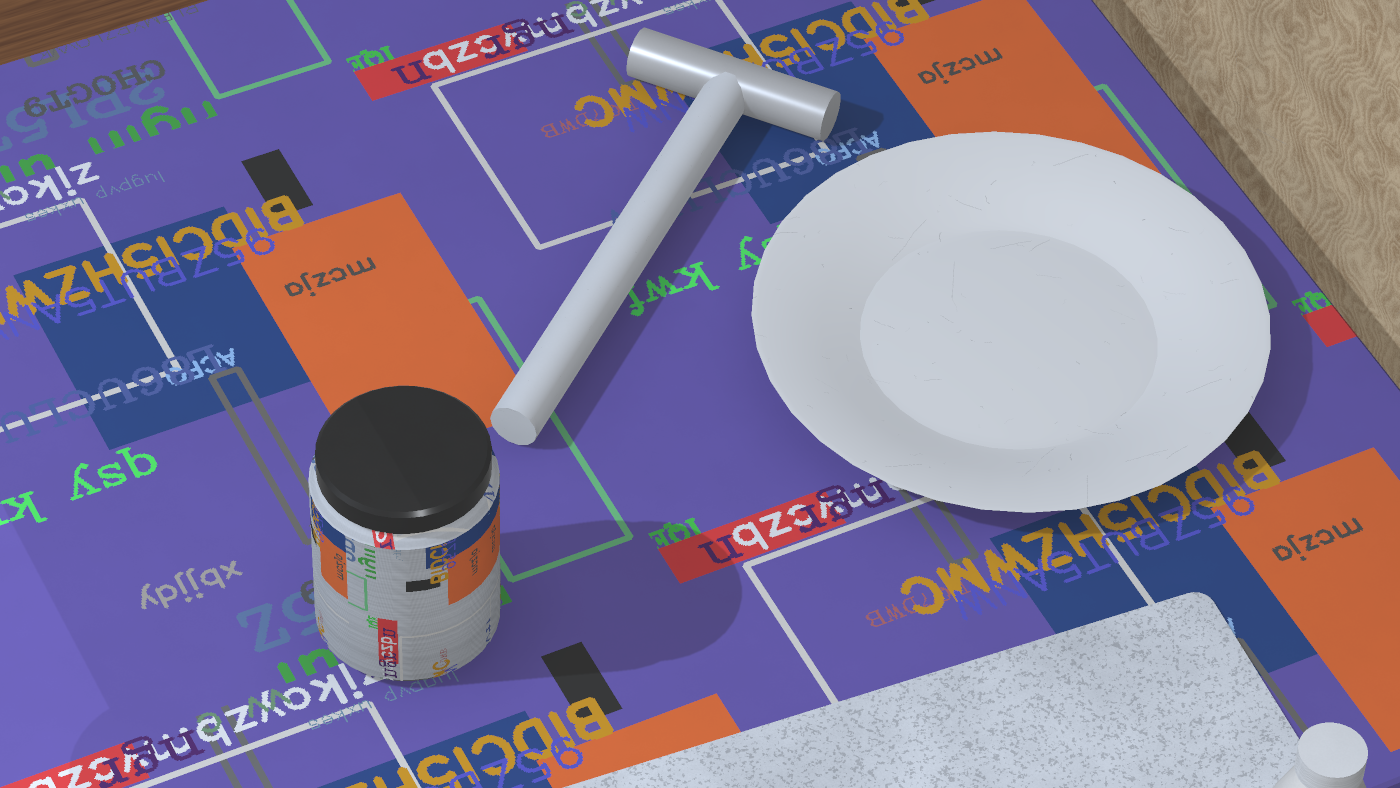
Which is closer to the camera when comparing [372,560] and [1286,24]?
[372,560]

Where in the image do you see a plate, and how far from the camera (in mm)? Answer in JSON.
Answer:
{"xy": [1011, 322], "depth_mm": 2429}

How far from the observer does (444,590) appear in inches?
87.42

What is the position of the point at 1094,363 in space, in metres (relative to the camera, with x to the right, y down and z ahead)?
(0.196, -0.015, 2.411)

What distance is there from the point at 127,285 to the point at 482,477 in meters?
0.316

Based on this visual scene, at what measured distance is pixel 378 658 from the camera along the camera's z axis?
2252 mm

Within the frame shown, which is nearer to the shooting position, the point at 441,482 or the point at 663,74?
the point at 441,482

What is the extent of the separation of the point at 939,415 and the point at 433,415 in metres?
0.291

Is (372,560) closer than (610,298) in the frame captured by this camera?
Yes

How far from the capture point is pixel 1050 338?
7.946 ft

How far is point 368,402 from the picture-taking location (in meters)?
2.225

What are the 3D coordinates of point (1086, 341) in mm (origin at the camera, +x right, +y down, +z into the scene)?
(193, -26, 2421)

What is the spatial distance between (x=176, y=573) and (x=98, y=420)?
0.349 ft

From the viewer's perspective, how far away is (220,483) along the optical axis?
7.705 feet

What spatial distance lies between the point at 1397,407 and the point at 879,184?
28.7cm

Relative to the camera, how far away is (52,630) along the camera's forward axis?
2285 millimetres

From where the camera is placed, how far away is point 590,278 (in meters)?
2.412

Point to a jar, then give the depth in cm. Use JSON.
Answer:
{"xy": [405, 533], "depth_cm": 218.9}

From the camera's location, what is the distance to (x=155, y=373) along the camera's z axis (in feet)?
7.859
